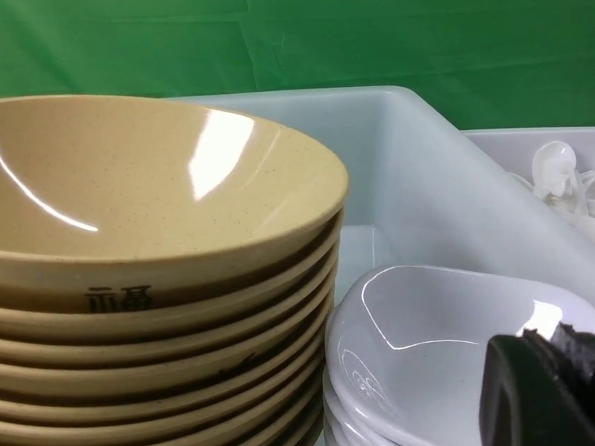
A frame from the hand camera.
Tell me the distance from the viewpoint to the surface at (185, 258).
Estimated at 23.1 centimetres.
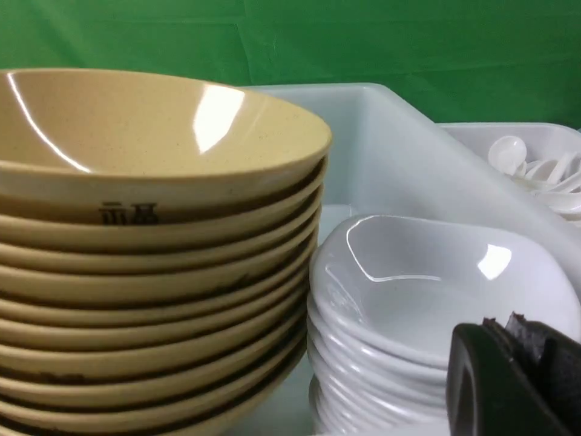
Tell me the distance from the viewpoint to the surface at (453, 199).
Estimated at 43.8 centimetres.
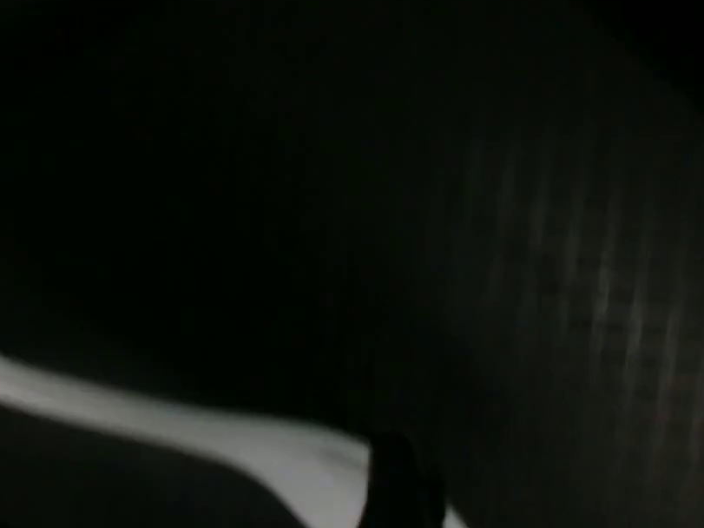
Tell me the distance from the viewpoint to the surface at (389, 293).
Estimated at 24.9 centimetres.
